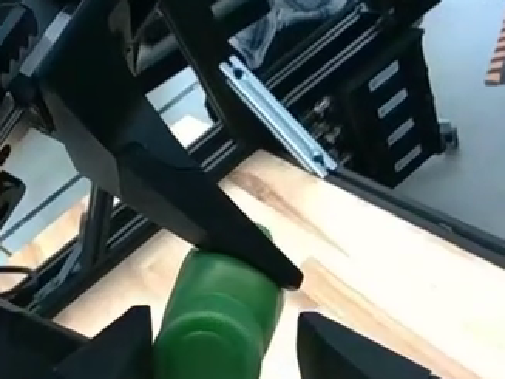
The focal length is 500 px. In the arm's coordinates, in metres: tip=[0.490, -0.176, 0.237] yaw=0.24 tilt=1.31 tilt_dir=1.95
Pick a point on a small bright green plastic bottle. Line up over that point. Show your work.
Small bright green plastic bottle: at (226, 299)
Spot straight below the gripper: (226, 330)
Error right in the image ≈ 0.004 m
Error up in the image ≈ 0.002 m
Image right, in the arm's axes = (cos(yaw), sin(yaw)) = (cos(0.24), sin(0.24)) = (0.971, 0.238)
Image up, in the arm's axes = (-sin(yaw), cos(yaw)) = (-0.238, 0.971)
Move = error right × image right + error up × image up = 0.004 × (0.971, 0.238) + 0.002 × (-0.238, 0.971) = (0.003, 0.003) m
New position = tip + move = (0.490, -0.176) + (0.003, 0.003) = (0.493, -0.173) m
Length of the move = √(0.003² + 0.003²) = 0.004 m
Lined up before the move (within 0.02 m)? 0.004 < 0.02, so yes
